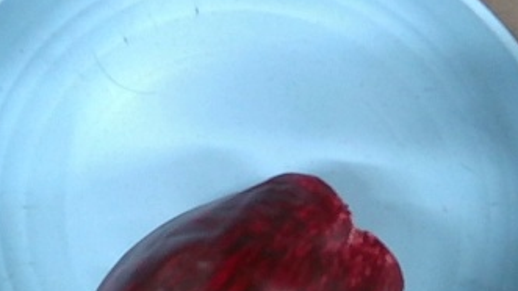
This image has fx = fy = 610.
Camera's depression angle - 77°
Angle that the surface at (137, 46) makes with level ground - 15°
